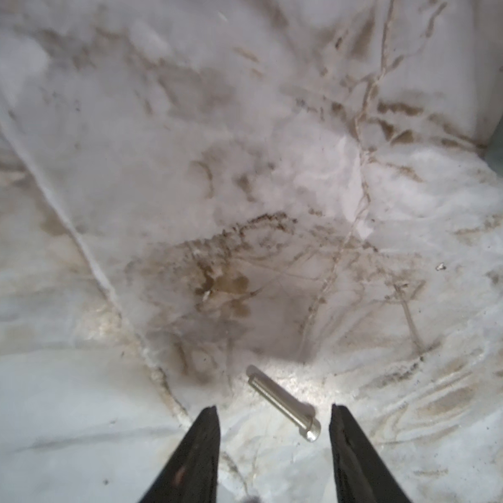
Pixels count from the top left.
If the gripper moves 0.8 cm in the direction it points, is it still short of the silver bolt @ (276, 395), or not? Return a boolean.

True

